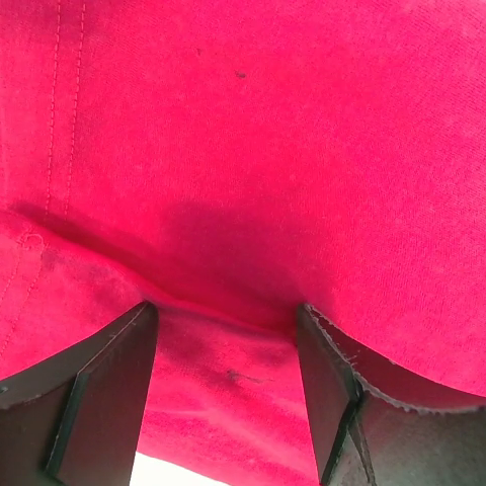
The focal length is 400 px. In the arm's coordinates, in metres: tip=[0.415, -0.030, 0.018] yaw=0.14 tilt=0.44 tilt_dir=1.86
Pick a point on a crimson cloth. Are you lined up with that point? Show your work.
Crimson cloth: pixel (228, 162)
Going straight down, the gripper lands at: (225, 311)
Gap right in the image ≈ 0.002 m
Gap up in the image ≈ 0.056 m
Image right, in the arm's axes = (cos(yaw), sin(yaw)) = (cos(0.14), sin(0.14)) = (0.990, 0.140)
Image up, in the arm's axes = (-sin(yaw), cos(yaw)) = (-0.140, 0.990)
Move = gap right * image right + gap up * image up = 0.002 * (0.990, 0.140) + 0.056 * (-0.140, 0.990) = (-0.006, 0.056) m
Goal = tip + move = (0.415, -0.030) + (-0.006, 0.056) = (0.409, 0.026) m
Length of the move = sqrt((-0.006)^2 + 0.056^2) = 0.056 m
Lined up (within 0.02 m)? 0.056 >= 0.02, so no
